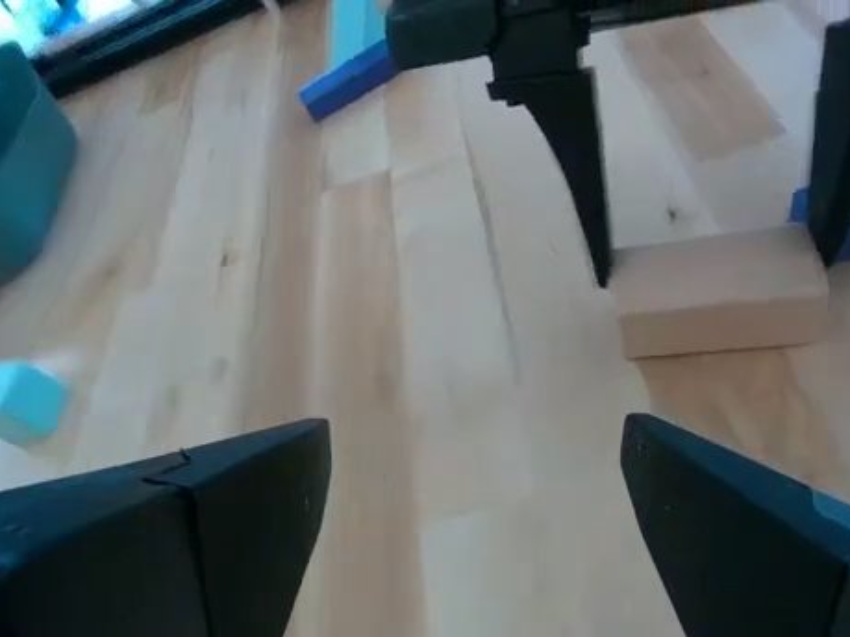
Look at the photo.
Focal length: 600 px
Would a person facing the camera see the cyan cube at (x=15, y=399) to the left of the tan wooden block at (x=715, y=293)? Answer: no
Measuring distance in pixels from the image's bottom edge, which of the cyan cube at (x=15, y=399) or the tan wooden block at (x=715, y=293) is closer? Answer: the cyan cube
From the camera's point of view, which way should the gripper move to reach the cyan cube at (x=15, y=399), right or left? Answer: left
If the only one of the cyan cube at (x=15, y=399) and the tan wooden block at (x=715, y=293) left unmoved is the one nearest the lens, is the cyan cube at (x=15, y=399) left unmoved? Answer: no
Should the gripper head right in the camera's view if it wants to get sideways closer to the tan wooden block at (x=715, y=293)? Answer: yes
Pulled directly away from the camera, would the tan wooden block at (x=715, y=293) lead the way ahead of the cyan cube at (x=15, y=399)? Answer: no
